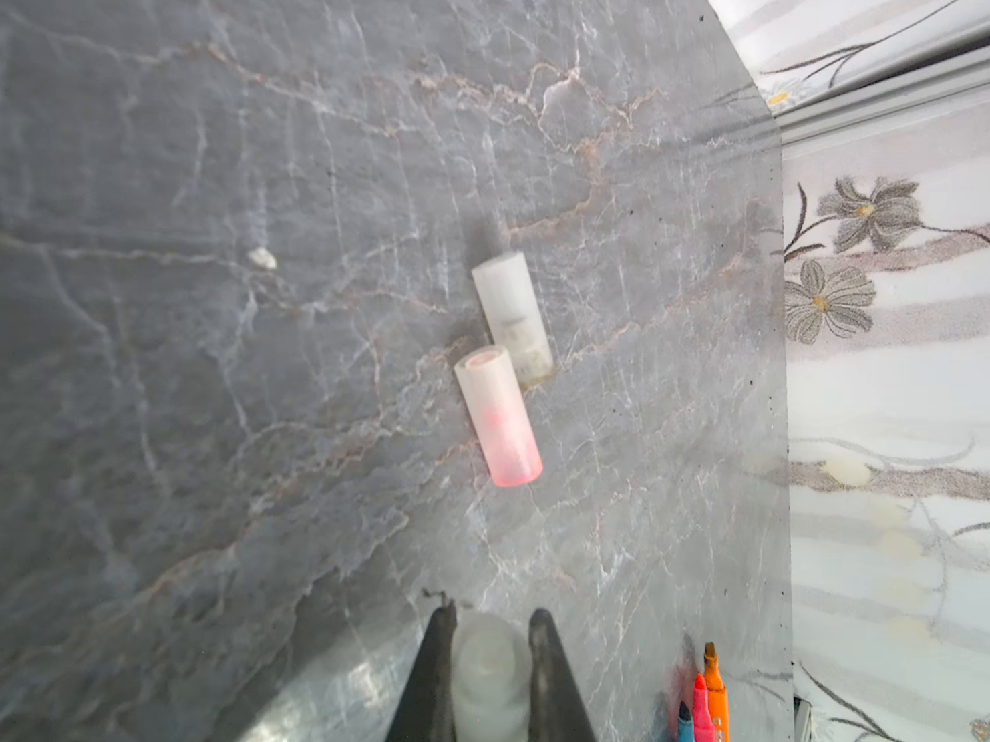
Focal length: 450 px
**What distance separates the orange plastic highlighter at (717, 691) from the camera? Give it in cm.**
27.0 cm.

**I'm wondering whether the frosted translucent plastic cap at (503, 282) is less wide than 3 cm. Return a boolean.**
True

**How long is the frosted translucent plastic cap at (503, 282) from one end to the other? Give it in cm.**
Looks like 3.5 cm.

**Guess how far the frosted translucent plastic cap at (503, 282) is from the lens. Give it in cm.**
12.4 cm.

